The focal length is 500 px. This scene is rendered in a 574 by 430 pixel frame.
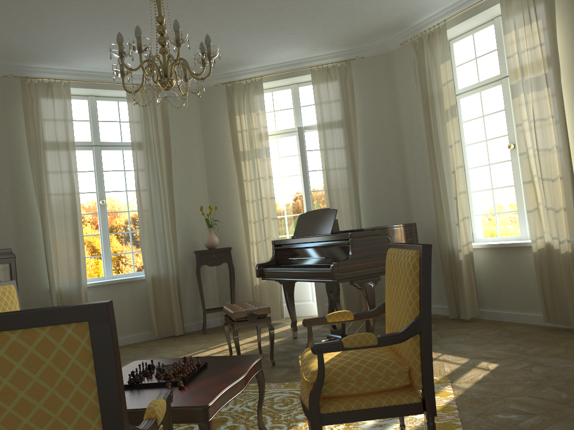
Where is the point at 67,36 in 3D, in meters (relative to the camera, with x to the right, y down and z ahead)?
(-2.38, -1.94, 5.40)

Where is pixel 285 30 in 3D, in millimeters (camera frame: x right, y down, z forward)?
(-17, -2177, 5859)

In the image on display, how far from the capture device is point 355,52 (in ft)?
22.1

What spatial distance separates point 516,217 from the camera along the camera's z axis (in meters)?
5.62

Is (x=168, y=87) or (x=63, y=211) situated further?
(x=63, y=211)

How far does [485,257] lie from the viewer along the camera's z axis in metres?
5.63

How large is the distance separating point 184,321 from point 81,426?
5858mm

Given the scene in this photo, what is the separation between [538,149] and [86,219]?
5515mm

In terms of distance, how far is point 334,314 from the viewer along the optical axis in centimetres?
290

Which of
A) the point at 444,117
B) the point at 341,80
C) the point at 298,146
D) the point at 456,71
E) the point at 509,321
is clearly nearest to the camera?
the point at 509,321

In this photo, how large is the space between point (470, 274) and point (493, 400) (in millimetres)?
2560

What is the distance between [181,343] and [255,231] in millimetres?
1765

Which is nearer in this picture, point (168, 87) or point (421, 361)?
point (421, 361)

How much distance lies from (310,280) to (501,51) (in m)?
3.40

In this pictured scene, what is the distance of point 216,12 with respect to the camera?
5.21 metres

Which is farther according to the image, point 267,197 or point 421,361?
point 267,197

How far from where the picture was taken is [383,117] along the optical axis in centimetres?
670

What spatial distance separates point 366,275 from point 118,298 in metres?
3.55

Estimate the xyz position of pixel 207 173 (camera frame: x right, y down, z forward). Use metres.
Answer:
(-1.16, -0.60, 7.29)

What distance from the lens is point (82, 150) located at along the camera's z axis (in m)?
6.74

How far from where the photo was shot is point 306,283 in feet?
23.7

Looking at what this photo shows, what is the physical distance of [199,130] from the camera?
7.30m

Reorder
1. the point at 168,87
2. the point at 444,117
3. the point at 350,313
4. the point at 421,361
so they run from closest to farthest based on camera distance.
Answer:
the point at 421,361, the point at 350,313, the point at 168,87, the point at 444,117
